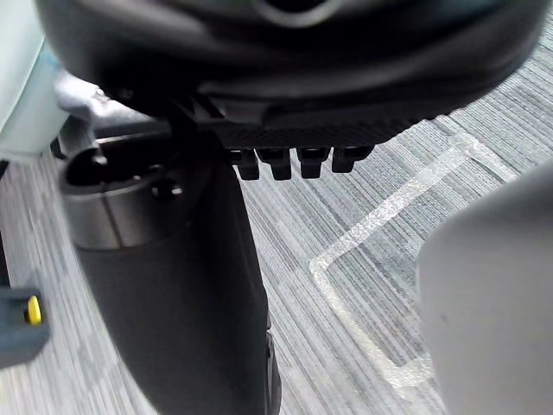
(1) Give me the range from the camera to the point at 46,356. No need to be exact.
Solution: 43 in
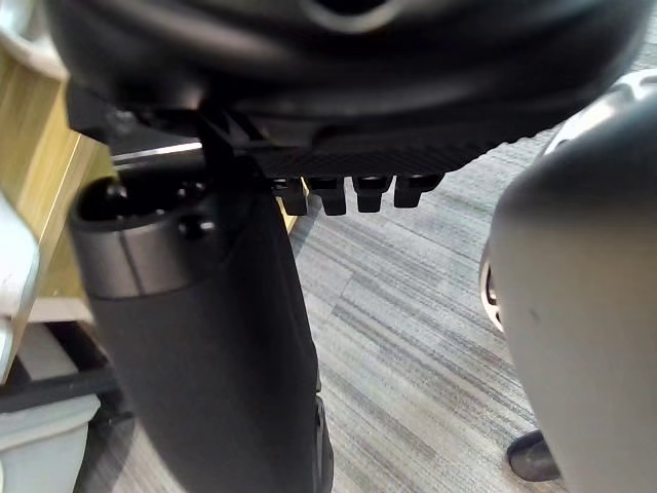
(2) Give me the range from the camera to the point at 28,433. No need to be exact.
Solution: 24 in
